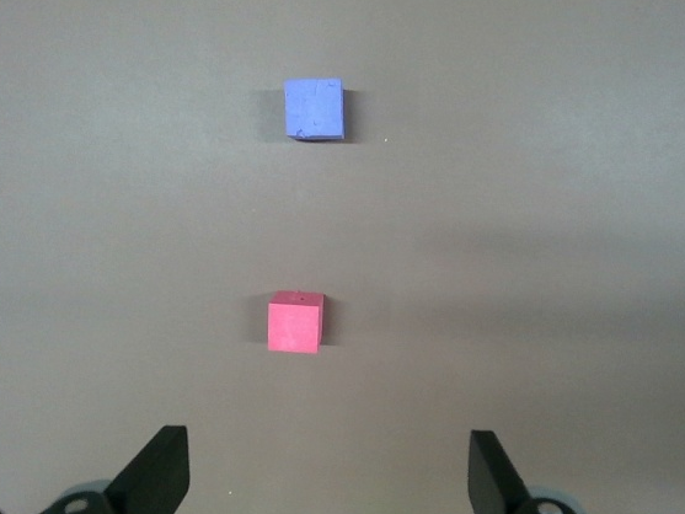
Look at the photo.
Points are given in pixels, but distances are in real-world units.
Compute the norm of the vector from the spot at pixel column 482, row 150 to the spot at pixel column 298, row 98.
0.229m.
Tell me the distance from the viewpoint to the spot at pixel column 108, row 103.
0.591m.
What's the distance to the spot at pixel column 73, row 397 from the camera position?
0.658m.
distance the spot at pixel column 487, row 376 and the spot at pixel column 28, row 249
0.623m.
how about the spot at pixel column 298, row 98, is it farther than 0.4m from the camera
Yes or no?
Yes.
